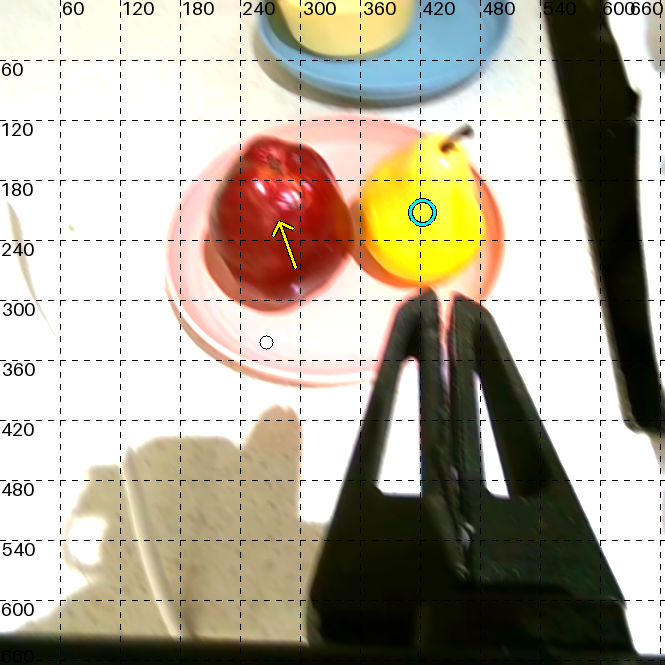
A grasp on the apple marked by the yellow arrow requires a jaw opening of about 7 cm.
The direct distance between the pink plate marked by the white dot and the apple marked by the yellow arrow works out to 7 cm.
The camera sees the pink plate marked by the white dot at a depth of 32 cm.
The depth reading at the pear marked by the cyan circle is 30 cm.
